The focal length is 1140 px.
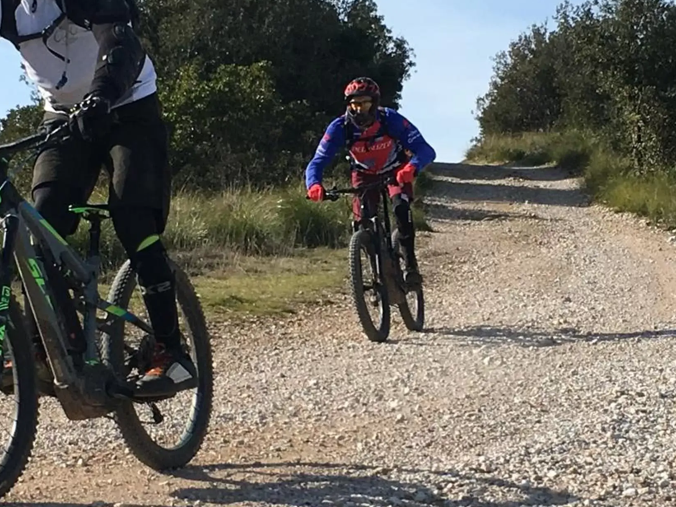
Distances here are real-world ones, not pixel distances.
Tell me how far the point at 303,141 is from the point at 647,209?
650 centimetres

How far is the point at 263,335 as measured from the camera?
8442mm

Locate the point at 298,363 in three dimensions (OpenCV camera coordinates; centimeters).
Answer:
(-25, 70, 728)

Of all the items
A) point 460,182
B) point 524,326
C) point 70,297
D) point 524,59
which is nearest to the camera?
point 70,297

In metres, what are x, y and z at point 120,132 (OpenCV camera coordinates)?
(-0.81, -0.45, 4.31)

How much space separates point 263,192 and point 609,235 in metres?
5.07

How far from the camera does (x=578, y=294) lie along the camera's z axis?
10.5m

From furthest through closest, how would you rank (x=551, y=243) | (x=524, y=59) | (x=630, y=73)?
(x=524, y=59)
(x=630, y=73)
(x=551, y=243)

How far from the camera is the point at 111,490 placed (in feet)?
14.1

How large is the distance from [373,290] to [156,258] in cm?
399

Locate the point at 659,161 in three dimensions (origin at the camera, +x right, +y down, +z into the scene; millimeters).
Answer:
(6314, -1803, 22215)

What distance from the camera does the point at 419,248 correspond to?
582 inches

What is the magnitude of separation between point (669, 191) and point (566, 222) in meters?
1.89

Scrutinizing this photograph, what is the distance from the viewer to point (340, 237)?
14776 mm

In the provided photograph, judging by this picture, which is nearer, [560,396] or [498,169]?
[560,396]

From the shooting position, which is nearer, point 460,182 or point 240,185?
point 240,185

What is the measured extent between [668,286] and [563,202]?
1221 cm

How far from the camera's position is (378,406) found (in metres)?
5.95

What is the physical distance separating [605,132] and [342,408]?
25.8 meters

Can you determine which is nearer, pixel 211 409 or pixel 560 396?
pixel 211 409

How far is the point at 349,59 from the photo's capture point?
30.8 meters

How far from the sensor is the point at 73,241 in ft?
22.4

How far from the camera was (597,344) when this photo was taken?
7.97 meters
